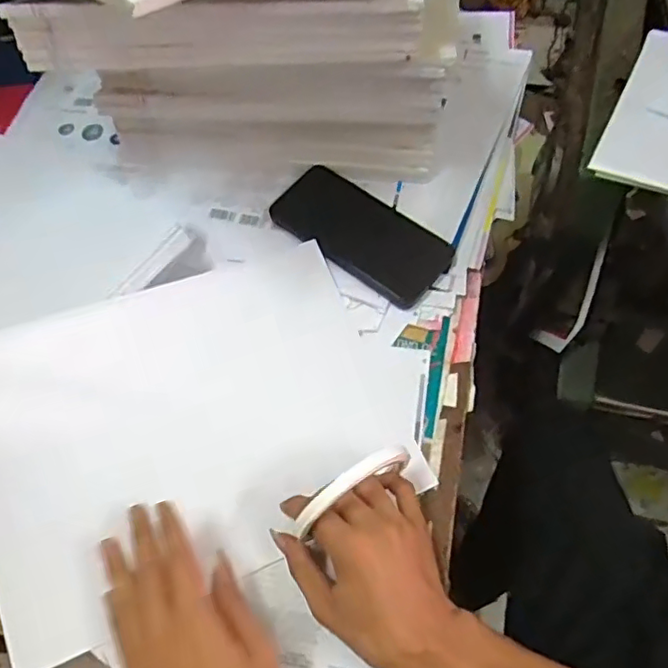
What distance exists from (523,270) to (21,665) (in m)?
1.022

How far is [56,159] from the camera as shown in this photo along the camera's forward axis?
1.965ft

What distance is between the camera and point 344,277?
1.727 ft

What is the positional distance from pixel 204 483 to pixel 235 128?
1.122 feet

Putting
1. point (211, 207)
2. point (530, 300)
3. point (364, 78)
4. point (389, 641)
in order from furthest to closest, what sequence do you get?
point (530, 300), point (211, 207), point (364, 78), point (389, 641)

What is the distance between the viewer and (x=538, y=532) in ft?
2.042

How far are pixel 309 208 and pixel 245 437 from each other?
23.1 centimetres

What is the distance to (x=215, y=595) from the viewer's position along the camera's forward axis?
361 millimetres

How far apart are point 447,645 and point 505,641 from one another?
4.1 cm

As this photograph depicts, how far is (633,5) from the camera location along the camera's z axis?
0.610 m

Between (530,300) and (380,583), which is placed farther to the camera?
(530,300)

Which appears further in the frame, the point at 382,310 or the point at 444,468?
the point at 382,310

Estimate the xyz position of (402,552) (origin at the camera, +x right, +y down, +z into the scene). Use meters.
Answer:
(0.043, 0.137, 0.366)

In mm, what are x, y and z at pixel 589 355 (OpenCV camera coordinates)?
(316, 27, 723)

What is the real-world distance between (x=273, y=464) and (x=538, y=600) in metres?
0.329

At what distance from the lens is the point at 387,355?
502mm

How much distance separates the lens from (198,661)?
32.2 centimetres

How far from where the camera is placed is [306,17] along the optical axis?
17.43 inches

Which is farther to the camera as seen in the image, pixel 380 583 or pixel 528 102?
pixel 528 102

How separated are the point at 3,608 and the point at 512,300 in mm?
1024

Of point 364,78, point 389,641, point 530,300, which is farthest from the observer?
point 530,300

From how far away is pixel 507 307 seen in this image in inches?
47.43

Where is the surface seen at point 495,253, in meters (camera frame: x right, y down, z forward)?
(0.304, -0.152, 1.100)
